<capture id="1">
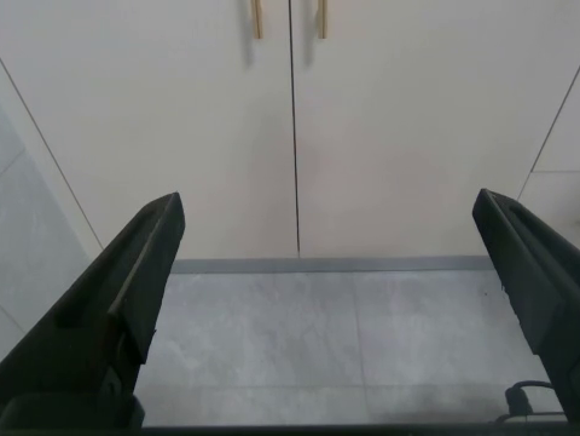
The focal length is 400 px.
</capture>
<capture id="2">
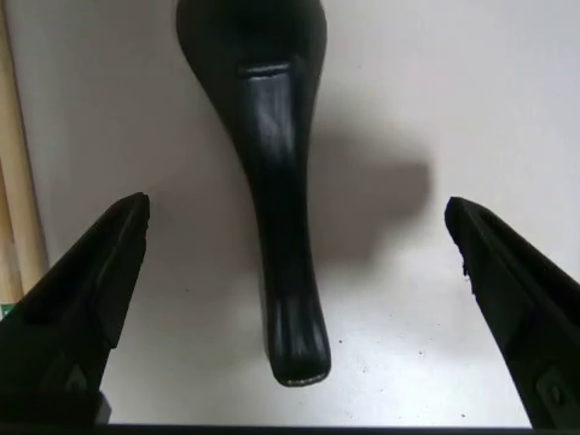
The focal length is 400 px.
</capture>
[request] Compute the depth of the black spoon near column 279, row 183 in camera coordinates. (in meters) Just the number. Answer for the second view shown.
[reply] 0.125
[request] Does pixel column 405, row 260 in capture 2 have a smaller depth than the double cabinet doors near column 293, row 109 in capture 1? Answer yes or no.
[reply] Yes
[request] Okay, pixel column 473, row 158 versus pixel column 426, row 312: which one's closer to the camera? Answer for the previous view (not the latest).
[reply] pixel column 473, row 158
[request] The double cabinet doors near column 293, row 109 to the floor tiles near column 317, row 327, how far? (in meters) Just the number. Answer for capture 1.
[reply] 0.493
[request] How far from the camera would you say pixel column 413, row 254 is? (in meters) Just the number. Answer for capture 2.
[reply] 0.159
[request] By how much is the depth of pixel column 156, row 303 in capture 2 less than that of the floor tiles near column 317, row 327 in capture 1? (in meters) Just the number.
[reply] 0.727
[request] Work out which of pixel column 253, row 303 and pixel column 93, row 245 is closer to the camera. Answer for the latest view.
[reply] pixel column 93, row 245
